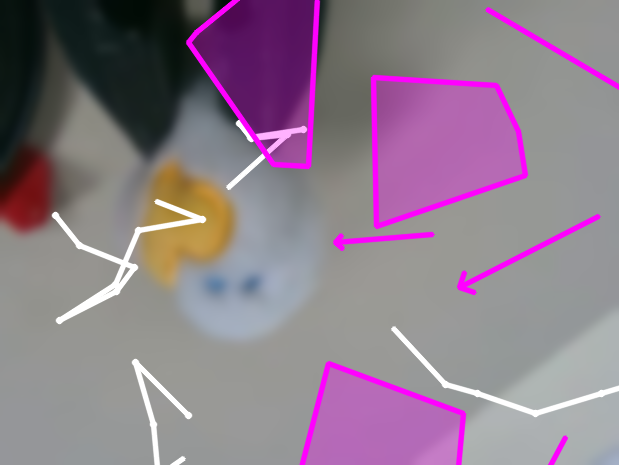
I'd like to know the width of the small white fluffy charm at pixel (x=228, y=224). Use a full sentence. For the small white fluffy charm at pixel (x=228, y=224), the width is 3.8 cm.
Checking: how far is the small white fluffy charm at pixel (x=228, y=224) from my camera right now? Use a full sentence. Looking through the camera, the small white fluffy charm at pixel (x=228, y=224) is about 7.6 cm away.
